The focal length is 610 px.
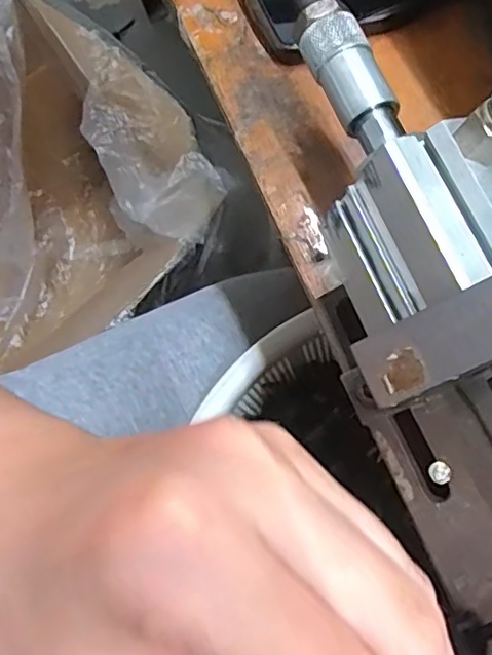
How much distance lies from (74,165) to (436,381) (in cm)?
86.1

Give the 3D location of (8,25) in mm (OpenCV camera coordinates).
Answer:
(-258, -334, 664)

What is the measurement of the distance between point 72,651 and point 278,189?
20.8 cm

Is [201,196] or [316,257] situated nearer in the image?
[316,257]

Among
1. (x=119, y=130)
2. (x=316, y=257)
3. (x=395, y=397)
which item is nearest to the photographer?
(x=395, y=397)

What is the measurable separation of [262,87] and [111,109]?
397mm

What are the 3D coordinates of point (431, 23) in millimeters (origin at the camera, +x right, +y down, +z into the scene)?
(96, -157, 291)

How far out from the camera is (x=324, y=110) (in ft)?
0.92

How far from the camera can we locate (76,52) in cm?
64.1

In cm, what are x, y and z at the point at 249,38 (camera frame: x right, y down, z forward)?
(0.2, -14.8, 29.7)

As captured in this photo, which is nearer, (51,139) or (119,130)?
(119,130)

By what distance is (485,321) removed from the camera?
15.3 centimetres

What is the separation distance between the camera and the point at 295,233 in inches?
10.68

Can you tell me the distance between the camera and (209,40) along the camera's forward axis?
0.30 metres

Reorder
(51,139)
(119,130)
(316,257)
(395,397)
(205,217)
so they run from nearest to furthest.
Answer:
1. (395,397)
2. (316,257)
3. (205,217)
4. (119,130)
5. (51,139)

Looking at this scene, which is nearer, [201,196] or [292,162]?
[292,162]

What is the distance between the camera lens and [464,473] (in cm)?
21.6

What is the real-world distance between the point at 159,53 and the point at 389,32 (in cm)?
94.8

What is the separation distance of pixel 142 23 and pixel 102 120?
2.126 ft

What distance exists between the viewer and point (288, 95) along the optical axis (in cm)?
28.7

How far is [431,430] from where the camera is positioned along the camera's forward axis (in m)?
0.22

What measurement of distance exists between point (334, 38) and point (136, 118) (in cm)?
46.5

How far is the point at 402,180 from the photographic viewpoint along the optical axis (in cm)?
17.2
